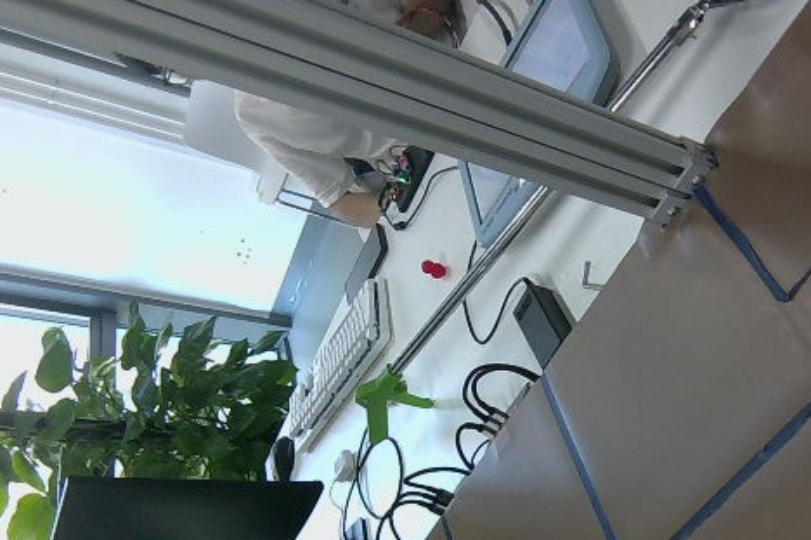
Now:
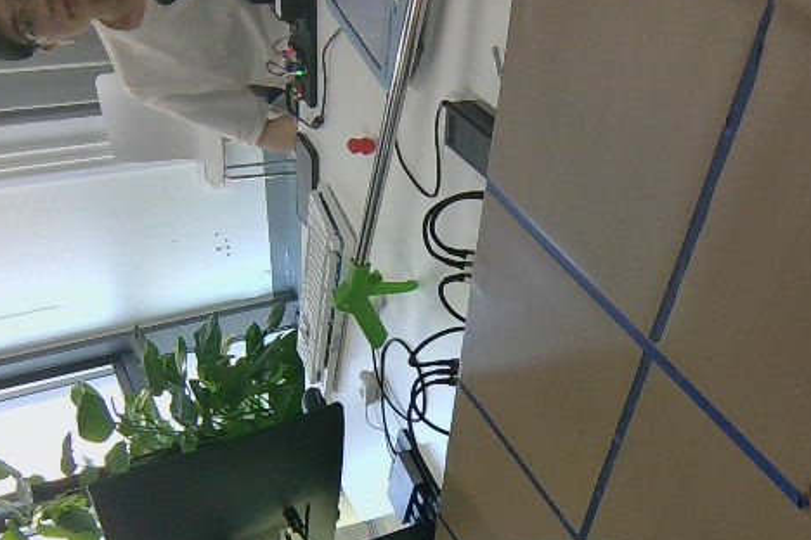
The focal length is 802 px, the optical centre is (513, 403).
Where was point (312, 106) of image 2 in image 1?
[401, 211]
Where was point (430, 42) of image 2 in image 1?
[533, 225]
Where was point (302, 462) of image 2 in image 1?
[264, 521]
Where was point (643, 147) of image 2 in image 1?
[688, 426]
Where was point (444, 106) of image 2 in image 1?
[524, 282]
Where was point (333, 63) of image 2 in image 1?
[436, 189]
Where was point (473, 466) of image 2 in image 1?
out of view
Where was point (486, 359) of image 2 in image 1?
[477, 509]
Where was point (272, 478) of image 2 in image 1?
[231, 526]
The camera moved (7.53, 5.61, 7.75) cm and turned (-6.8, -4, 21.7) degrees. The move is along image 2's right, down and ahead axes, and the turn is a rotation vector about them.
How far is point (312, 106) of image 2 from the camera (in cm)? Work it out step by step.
In image 1: (401, 211)
Lens distortion: small
Without the rotation = (401, 211) rotated by (6.8, 4, -21.7) degrees = (371, 158)
Parallax in x = 371 - 312 = 59 px
Pixels from centre = 371 - 513 = -142 px
Depth = (focal length × move right - pixels from centre × move ahead) / parallax = (802 × 7.53 - (-142) × 7.75) / 59 = (6039.06 - (-1100.5)) / 59 = 7139.56 / 59 = 121.0 cm
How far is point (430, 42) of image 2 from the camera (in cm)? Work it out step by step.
In image 1: (533, 225)
Lens distortion: small
Without the rotation = (533, 225) rotated by (6.8, 4, -21.7) degrees = (502, 119)
Parallax in y = 119 - 42 = 77 px
Pixels from centre = 119 - 403 = -284 px
Depth = (focal length × move down - pixels from centre × move ahead) / parallax = (802 × 5.61 - (-284) × 7.75) / 77 = (4499.22 - (-2201)) / 77 = 6700.22 / 77 = 87.0 cm
